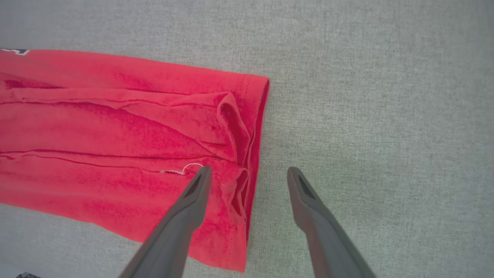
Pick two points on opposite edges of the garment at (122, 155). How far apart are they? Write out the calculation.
Actual span ≈ 13.8 cm
Opposite edges: (112, 231), (137, 58)
Span in pixels = √((137 - 112)² + (231 - 58)²) = 175 px
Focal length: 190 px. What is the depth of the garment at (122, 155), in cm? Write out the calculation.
Distance from the camera = focal length · actual span / span in pixels = 190 · 13.8 / 175 = 15.0 cm
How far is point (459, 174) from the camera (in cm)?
13.0
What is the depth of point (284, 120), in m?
0.145
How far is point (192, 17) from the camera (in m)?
0.160
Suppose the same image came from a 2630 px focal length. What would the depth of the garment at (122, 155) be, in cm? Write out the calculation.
Distance from the camera = focal length · actual span / span in pixels = 2630 · 13.8 / 175 = 207.4 cm
